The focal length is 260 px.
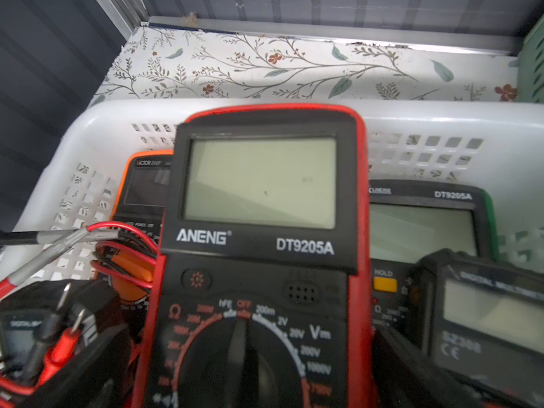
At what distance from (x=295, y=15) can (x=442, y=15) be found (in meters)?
0.172

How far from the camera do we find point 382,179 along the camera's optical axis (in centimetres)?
19.6

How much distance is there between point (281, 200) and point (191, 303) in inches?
2.01

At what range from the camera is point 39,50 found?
32.9 centimetres

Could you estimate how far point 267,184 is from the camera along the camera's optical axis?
10.6 cm

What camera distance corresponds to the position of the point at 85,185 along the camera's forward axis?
22.8 centimetres

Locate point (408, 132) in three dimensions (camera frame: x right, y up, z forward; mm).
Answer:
(84, 42, 167)

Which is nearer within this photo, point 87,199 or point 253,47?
point 87,199

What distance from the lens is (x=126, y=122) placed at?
20.8 centimetres

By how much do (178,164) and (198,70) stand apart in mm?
296

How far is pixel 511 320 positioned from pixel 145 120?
24.4cm

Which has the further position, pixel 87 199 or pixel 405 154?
pixel 87 199

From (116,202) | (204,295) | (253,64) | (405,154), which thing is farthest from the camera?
(253,64)

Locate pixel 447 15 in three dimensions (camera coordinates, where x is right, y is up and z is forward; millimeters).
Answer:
(195, 197, 298)

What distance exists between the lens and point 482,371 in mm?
108

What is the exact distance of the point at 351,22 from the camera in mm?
335

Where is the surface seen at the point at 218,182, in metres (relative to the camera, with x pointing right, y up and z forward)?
(-0.024, 0.009, 0.111)

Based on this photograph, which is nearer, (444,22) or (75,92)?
(444,22)

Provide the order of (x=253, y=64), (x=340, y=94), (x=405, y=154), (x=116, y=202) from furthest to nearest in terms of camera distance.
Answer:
(x=253, y=64) > (x=340, y=94) > (x=116, y=202) > (x=405, y=154)

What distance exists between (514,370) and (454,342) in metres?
0.019

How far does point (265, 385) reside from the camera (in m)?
0.085

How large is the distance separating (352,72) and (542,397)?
294mm

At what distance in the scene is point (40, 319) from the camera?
0.130 m
